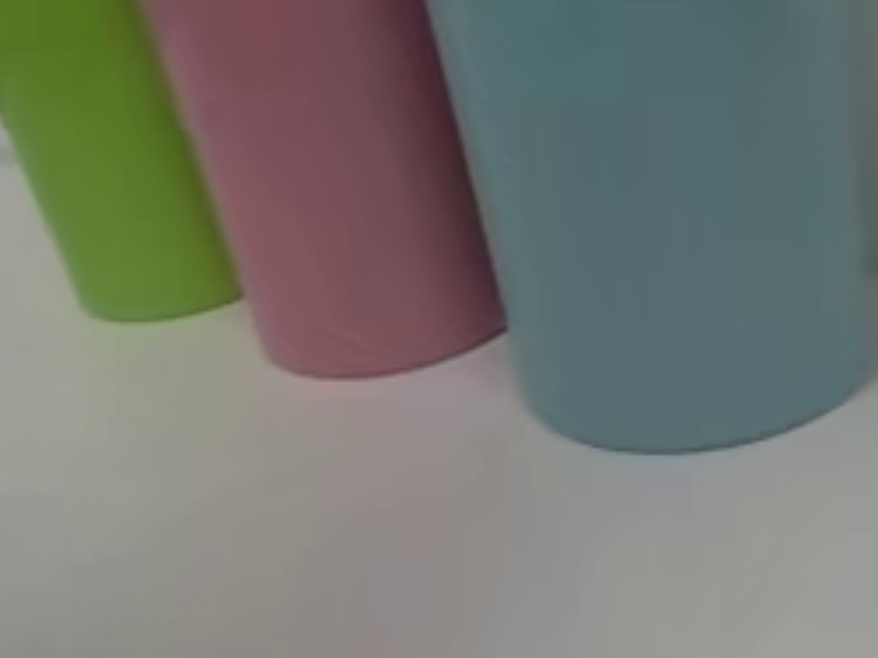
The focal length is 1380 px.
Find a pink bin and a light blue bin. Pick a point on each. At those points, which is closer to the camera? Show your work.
Pink bin: at (292, 22), depth ≈ 56.1 cm
Light blue bin: at (648, 61), depth ≈ 45.4 cm
Depths: 45.4 < 56.1
Answer: light blue bin
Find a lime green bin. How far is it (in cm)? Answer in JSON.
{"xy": [47, 8], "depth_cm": 67.4}
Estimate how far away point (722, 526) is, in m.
0.49
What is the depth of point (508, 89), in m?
0.48
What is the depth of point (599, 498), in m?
0.52
